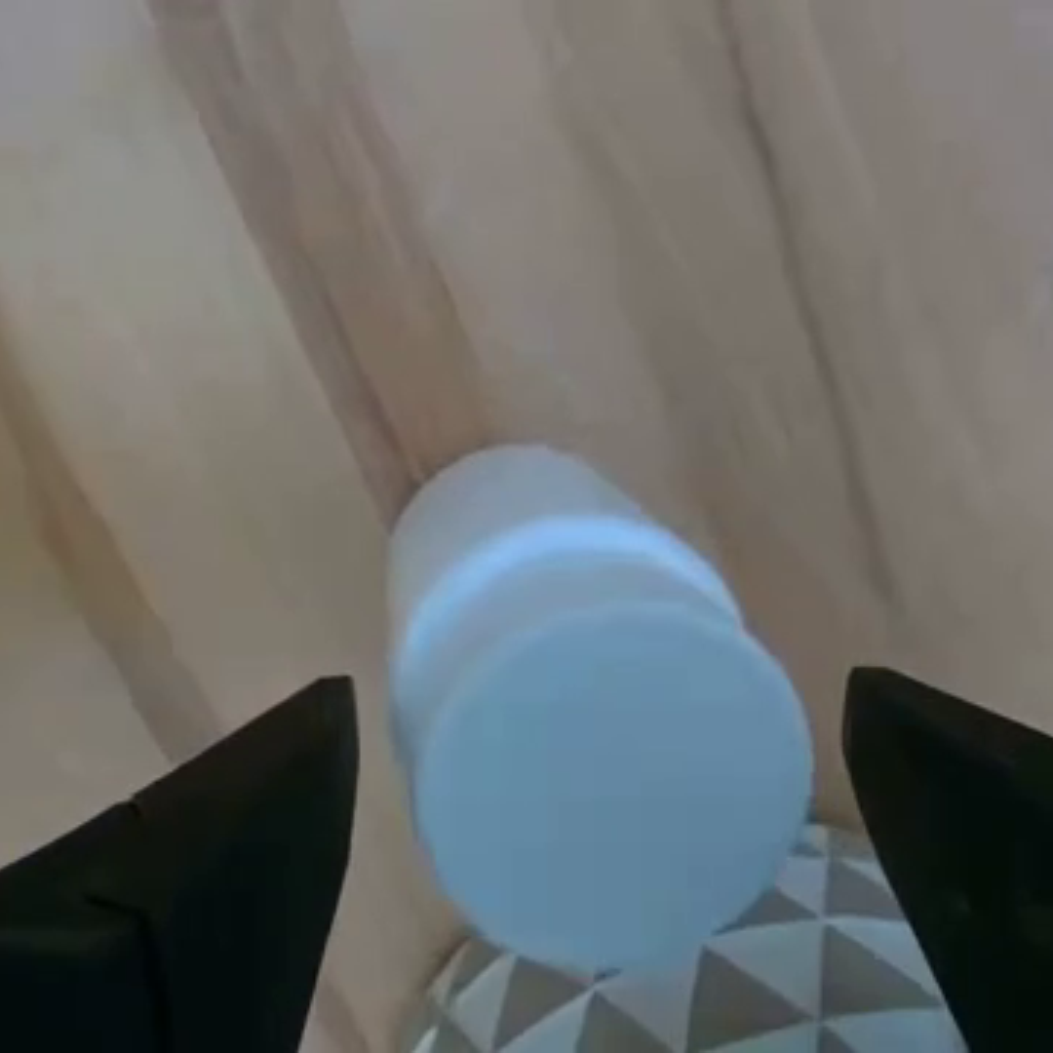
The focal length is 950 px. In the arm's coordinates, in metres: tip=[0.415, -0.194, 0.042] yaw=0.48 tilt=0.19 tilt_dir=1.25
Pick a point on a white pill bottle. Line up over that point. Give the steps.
White pill bottle: pixel (586, 703)
Where the gripper would land: (595, 701)
Offset right in the image ≈ -0.008 m
Offset up in the image ≈ 0.012 m
Image right, in the arm's axes = (cos(yaw), sin(yaw)) = (cos(0.48), sin(0.48)) = (0.887, 0.462)
Image up, in the arm's axes = (-sin(yaw), cos(yaw)) = (-0.462, 0.887)
Move = offset right × image right + offset up × image up = -0.008 × (0.887, 0.462) + 0.012 × (-0.462, 0.887) = (-0.013, 0.007) m
Goal = tip + move = (0.415, -0.194) + (-0.013, 0.007) = (0.402, -0.187) m
Distance to move = √((-0.013)² + 0.007²) = 0.015 m
Lined up already (within 0.02 m)? 0.015 < 0.02, so yes
